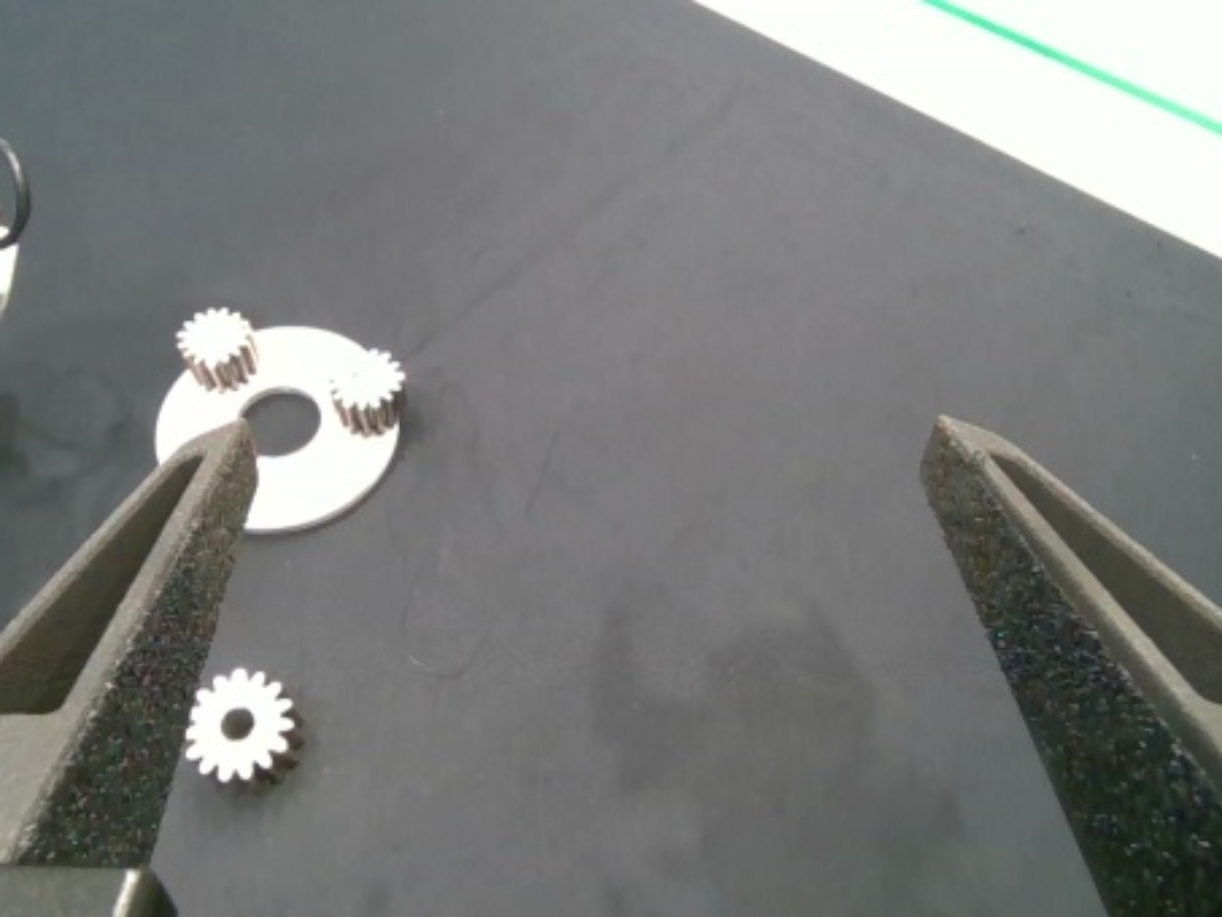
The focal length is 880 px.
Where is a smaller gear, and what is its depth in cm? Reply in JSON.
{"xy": [368, 389], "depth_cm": 48.6}
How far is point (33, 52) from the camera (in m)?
0.691
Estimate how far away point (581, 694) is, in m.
0.440
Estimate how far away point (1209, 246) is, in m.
0.599
